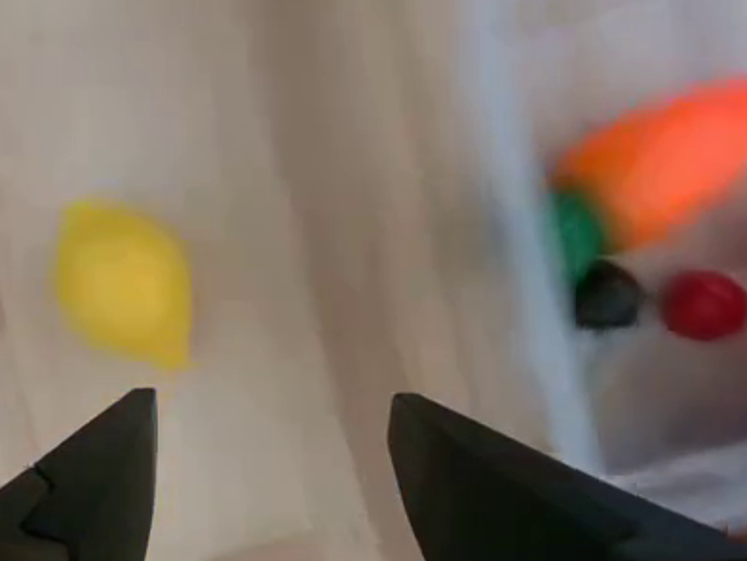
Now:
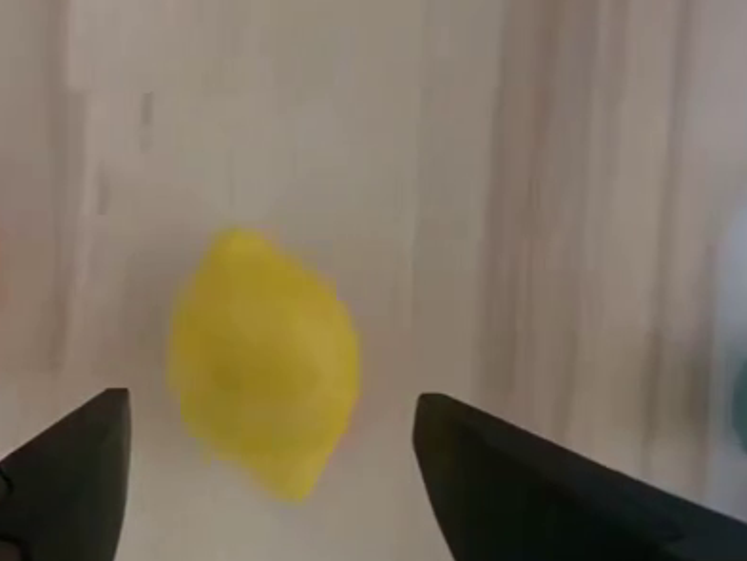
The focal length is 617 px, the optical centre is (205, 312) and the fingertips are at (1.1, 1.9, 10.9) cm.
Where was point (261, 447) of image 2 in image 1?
[132, 345]
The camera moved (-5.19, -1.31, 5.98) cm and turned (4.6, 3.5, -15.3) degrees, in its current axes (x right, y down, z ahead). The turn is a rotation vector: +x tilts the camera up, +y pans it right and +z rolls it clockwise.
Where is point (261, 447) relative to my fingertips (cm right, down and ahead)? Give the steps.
Same point in image 1: (132, 345)
Lens distortion: small
With the camera's turn undone = (132, 345) rotated by (-4.6, -3.5, 15.3) degrees = (80, 369)
Disparity in x = 80 - 261 = -181 px
Pixels from centre = 80 - 205 = -125 px
Depth = (focal length * move right - pixels from centre * move ahead) / disparity = (617 * (-5.19) - (-125) * 5.98) / (-181) = (-3202.23 - (-747.5)) / (-181) = -2454.73 / (-181) = 13.6 cm
Right of the camera = (x - centre x) * depth / focal length = (261 - 205) * 13.6 / 617 = 1.2 cm
Down from the camera = (y - centre y) * depth / focal length = (447 - 312) * 13.6 / 617 = 3.0 cm
Offset = (right, down, depth) - fingertips = (1.2, 3.0, 13.6) - (1.1, 1.9, 10.9) = (0.1, 1.1, 2.7) cm
Is that point where the fingertips would close? no
